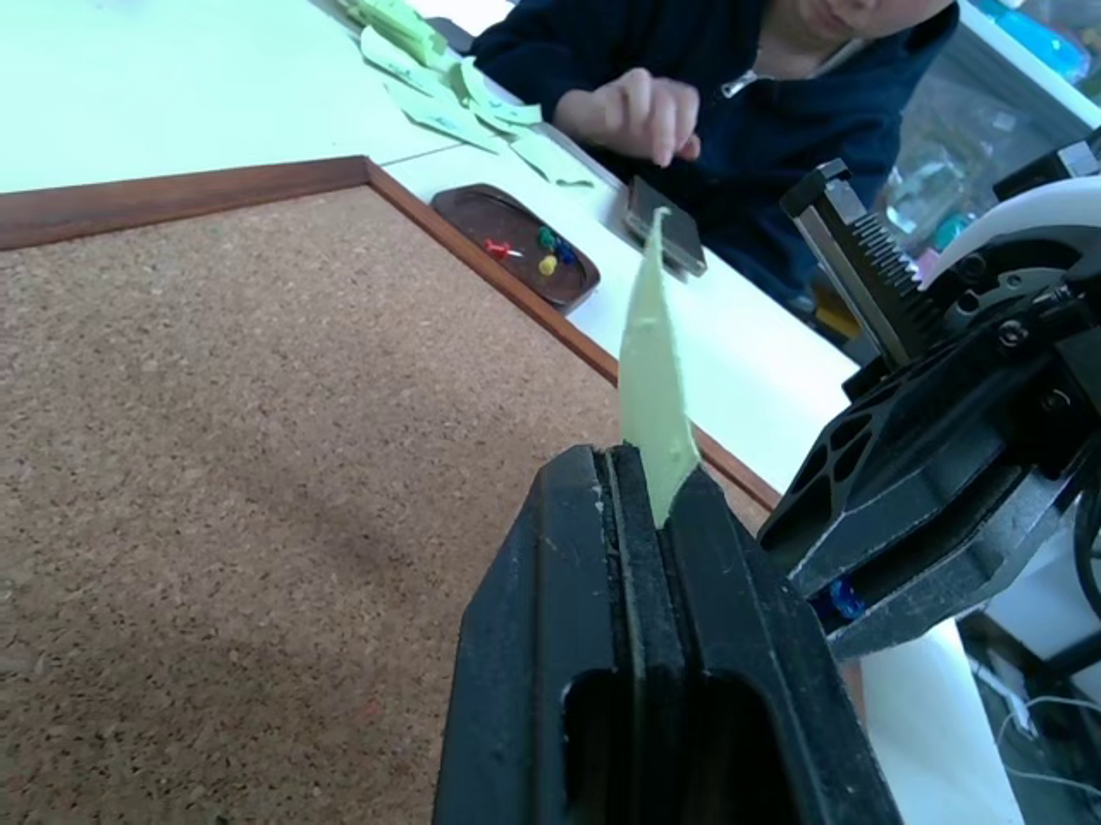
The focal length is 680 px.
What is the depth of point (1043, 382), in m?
0.116
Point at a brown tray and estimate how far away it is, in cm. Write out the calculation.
Pixel: (473, 213)
Edges: (453, 189), (587, 296)
Size in the image = √((587 − 453)² + (296 − 189)²) = 171 px
Physical size ≈ 9.7 cm
Distance from the camera = focal length × physical size ÷ size in the image = 680 × 9.7 ÷ 171 = 38.6 cm
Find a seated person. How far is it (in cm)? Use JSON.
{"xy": [757, 88], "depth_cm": 68.3}
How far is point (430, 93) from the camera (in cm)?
50.4
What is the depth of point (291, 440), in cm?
18.1
